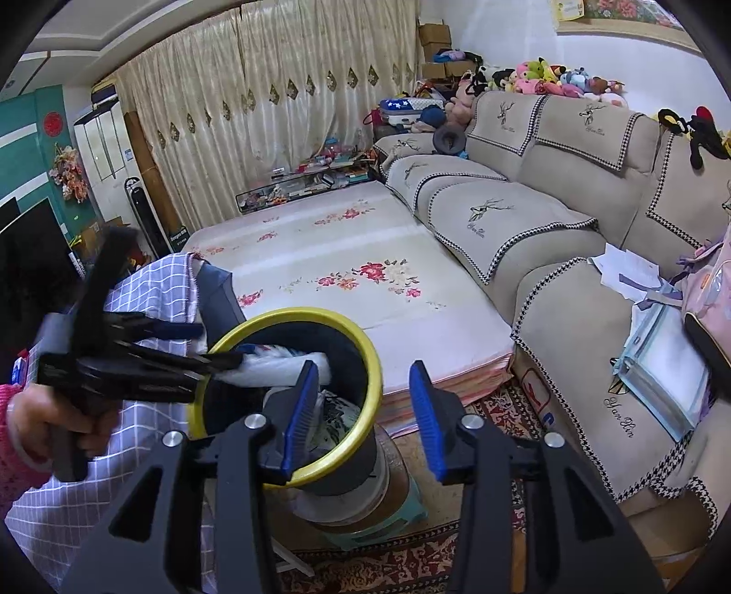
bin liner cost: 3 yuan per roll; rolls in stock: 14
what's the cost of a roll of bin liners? 3 yuan per roll
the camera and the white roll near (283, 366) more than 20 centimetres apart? Yes
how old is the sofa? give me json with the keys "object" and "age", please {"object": "sofa", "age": "can't tell from the photo"}
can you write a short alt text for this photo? a gripper held over a bin in a lived-in room with a sofa and curtains.
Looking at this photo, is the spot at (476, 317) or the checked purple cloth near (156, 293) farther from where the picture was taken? The spot at (476, 317)
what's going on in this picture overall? someone's hand is holding a black gripper with a white item near a yellow-rimmed bin, in a living room with a beige sofa, a flower-patterned surface and stuffed toys.
